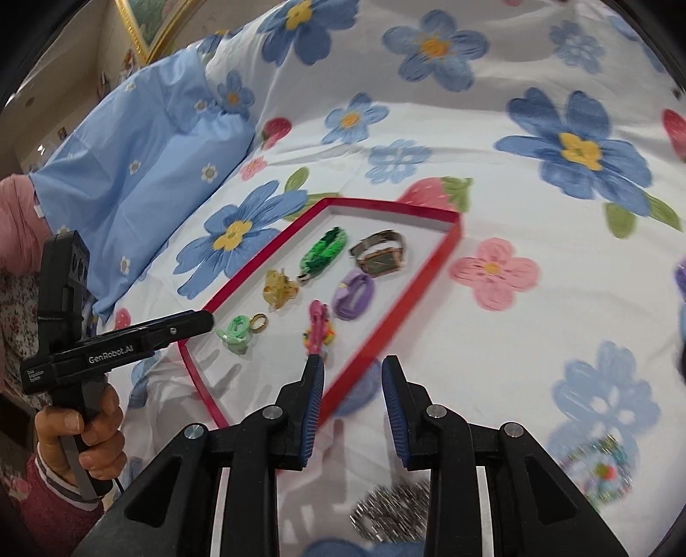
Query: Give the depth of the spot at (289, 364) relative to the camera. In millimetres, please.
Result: Roughly 226mm.
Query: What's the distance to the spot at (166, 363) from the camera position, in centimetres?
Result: Estimated at 24.6cm.
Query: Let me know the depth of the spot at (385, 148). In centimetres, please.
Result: Somewhere near 39.8cm.
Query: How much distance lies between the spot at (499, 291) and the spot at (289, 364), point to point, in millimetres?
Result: I get 193mm.
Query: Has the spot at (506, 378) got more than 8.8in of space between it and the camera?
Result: no
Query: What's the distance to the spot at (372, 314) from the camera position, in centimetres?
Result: That's 23.2cm.
